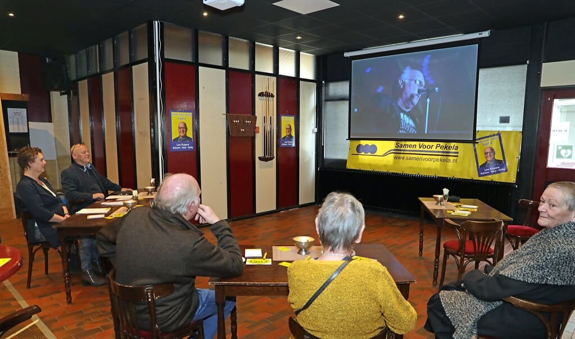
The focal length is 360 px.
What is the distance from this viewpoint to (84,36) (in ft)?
20.8

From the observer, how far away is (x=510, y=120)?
18.3 ft

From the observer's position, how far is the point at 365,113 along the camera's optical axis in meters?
7.12

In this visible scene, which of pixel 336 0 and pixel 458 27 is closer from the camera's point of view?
pixel 336 0

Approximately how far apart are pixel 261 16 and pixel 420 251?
386 centimetres

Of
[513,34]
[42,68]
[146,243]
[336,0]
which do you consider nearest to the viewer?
[146,243]

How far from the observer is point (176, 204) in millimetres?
1962

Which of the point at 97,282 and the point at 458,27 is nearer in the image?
the point at 97,282

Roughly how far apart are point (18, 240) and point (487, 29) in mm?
7773

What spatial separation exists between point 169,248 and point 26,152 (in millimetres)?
2831

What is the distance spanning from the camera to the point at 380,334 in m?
1.52

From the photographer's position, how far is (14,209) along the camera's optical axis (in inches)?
265

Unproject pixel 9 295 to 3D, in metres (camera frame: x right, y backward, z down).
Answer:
(-2.74, -3.56, 1.24)

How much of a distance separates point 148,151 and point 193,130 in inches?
30.6

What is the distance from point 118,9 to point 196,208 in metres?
4.07

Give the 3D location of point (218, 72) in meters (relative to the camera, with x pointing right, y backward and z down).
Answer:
(-1.17, -6.15, -1.64)

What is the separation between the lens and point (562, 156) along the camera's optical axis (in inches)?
205

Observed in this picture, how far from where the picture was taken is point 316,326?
145 centimetres

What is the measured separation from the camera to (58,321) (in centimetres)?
306

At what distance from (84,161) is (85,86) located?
386 centimetres

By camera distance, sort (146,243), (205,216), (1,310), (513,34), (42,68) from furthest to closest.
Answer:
(42,68)
(513,34)
(1,310)
(205,216)
(146,243)

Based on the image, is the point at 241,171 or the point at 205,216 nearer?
the point at 205,216

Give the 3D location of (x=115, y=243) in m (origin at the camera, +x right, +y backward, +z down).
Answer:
(-1.07, -2.25, 0.46)
